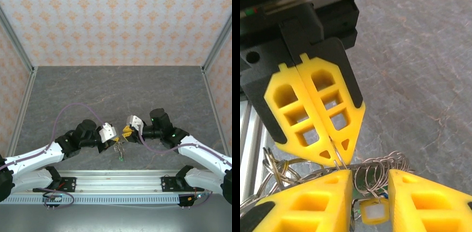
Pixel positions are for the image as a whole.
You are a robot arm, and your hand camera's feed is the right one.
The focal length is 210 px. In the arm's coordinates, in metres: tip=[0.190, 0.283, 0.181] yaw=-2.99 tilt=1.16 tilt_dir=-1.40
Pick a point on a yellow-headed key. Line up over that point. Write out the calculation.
Yellow-headed key: at (374, 211)
Spot straight below the gripper: (373, 212)
Error right in the image ≈ 0.000 m
Error up in the image ≈ 0.001 m
Image right, in the arm's axes = (cos(yaw), sin(yaw)) = (cos(-2.99), sin(-2.99)) = (-0.989, -0.151)
Image up, in the arm's axes = (-sin(yaw), cos(yaw)) = (0.151, -0.989)
Move = error right × image right + error up × image up = 0.000 × (-0.989, -0.151) + 0.001 × (0.151, -0.989) = (0.000, -0.001) m
Target = tip + move = (0.190, 0.283) + (0.000, -0.001) = (0.190, 0.282) m
Distance to move = √(0.000² + (-0.001)²) = 0.001 m
Lined up before moving (within 0.02 m)? 0.001 < 0.02, so yes
